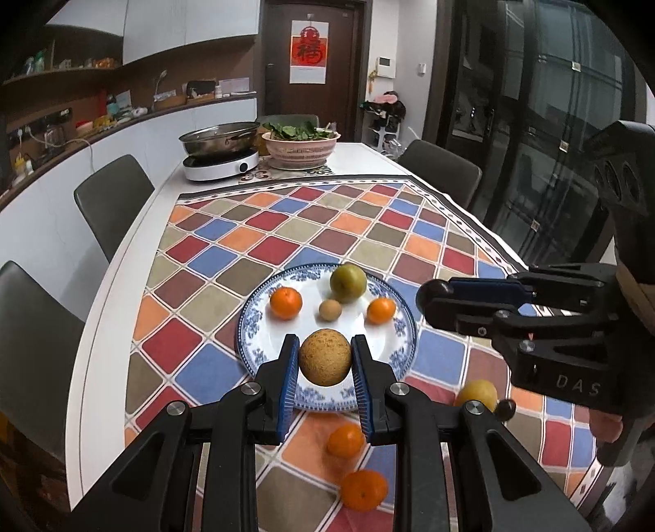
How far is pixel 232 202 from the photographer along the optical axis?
559 mm

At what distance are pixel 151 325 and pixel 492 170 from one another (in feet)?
5.944

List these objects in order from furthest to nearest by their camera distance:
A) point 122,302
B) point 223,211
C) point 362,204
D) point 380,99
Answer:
point 380,99 → point 362,204 → point 223,211 → point 122,302

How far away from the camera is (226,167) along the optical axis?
0.626 m

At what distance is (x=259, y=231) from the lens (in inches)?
18.27

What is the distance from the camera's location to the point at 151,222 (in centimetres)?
49.1

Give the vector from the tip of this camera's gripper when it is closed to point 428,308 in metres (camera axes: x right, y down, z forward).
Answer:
(0.058, -0.018, 0.001)

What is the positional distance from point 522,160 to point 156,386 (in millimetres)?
1757

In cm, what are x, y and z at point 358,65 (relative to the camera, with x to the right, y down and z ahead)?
(31.0, -193.6, 166.4)

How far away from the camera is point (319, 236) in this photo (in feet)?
1.511

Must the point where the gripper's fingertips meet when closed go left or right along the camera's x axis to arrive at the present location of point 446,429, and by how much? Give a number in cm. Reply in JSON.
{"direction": "right", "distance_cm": 3.8}

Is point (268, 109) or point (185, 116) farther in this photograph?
point (268, 109)

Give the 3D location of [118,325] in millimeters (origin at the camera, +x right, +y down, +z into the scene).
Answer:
(-308, 71, 278)

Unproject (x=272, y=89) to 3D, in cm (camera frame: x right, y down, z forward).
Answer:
(-46.5, -166.3, 173.0)

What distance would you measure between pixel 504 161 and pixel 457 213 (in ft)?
3.365

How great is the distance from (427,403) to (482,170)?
1.805m

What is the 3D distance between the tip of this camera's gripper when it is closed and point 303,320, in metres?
0.187

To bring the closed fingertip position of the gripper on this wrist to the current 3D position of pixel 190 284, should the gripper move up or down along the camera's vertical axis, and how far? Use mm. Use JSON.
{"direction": "up", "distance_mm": 25}

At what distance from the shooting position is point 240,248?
425 millimetres

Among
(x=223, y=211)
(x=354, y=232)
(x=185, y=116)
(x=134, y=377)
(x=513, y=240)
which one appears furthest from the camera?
(x=185, y=116)

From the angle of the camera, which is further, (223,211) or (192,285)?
(223,211)

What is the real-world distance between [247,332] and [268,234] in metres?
0.230

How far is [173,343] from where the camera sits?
0.900 feet

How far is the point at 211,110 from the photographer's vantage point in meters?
1.367

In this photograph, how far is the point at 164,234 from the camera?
45.4 centimetres

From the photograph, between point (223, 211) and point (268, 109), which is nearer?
point (223, 211)

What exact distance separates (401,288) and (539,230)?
1290mm
